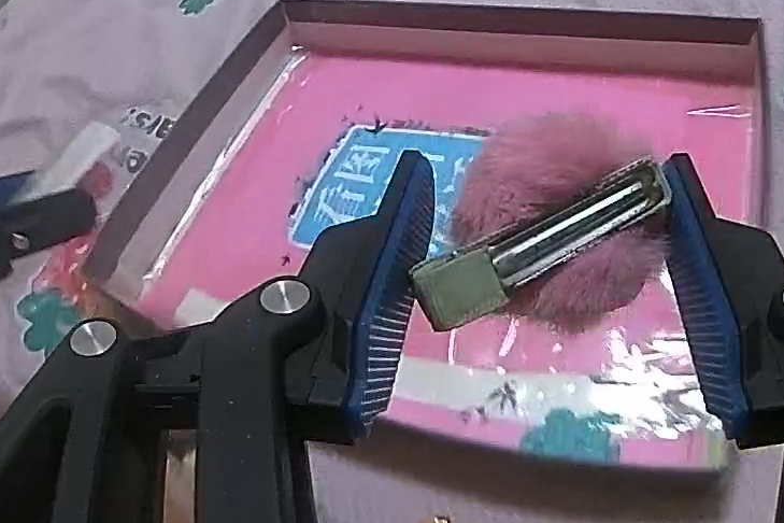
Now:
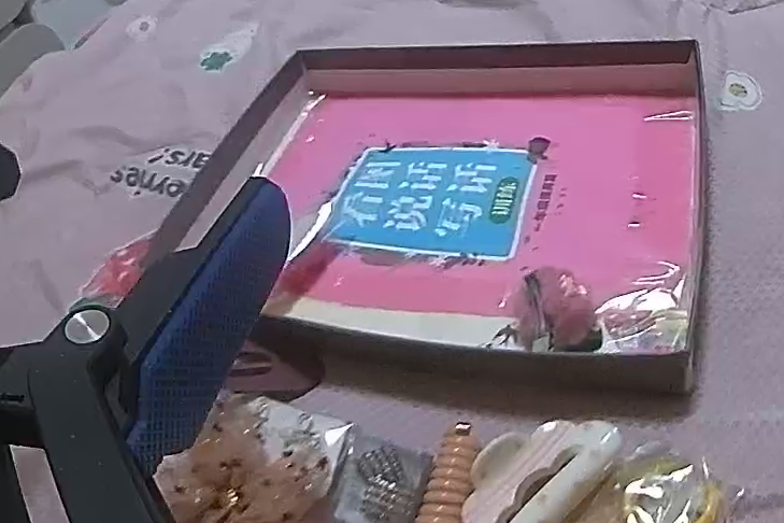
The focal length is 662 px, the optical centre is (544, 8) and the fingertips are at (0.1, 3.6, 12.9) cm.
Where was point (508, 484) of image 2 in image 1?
out of view
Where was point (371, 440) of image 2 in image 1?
out of view
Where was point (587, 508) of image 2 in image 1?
out of view
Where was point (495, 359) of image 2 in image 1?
[484, 450]
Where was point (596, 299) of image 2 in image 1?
[617, 360]
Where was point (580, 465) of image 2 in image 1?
out of view
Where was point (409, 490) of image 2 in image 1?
out of view
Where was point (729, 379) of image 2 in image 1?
[772, 473]
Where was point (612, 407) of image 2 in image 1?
[625, 505]
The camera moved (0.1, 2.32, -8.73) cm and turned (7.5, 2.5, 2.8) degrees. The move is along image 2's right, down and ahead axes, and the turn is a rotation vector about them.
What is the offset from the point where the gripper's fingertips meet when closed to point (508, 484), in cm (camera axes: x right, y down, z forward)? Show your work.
Same point in image 1: out of view, so can't triangulate
Depth by eye ≈ 20.4 cm
Right of the camera ≈ -1.4 cm
Down from the camera ≈ 18.1 cm
Offset = (right, down, depth) − fingertips = (-1.4, 18.1, 20.4) − (0.1, 3.6, 12.9) = (-1.5, 14.5, 7.5) cm
Between the fingers? no
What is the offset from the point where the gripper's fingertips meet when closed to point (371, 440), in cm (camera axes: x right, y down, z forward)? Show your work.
Same point in image 1: out of view, so can't triangulate
Depth by eye ≈ 23.5 cm
Right of the camera ≈ -7.5 cm
Down from the camera ≈ 18.7 cm
Offset = (right, down, depth) − fingertips = (-7.5, 18.7, 23.5) − (0.1, 3.6, 12.9) = (-7.6, 15.1, 10.6) cm
Between the fingers? no
